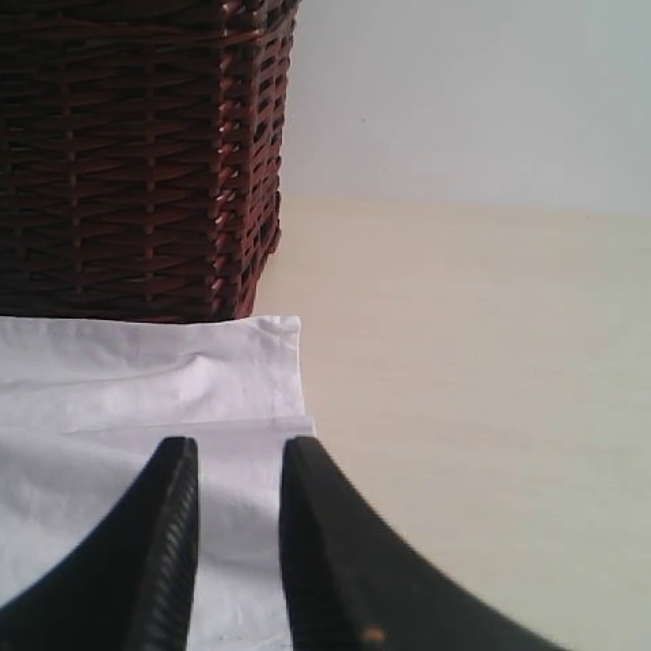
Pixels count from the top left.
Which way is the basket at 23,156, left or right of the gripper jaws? Left
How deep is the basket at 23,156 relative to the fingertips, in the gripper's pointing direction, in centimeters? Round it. 28cm
